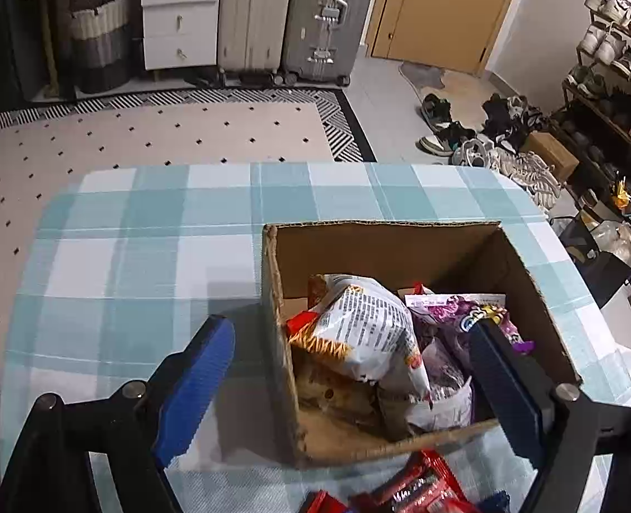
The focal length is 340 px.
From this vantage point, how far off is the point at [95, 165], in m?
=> ~1.016 m
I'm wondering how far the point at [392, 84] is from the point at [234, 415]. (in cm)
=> ~180.2 cm
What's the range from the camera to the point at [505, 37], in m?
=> ~1.764 m
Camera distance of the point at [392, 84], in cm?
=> ~163.6 cm
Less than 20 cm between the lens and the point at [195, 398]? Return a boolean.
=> True
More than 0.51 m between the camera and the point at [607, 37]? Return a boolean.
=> True
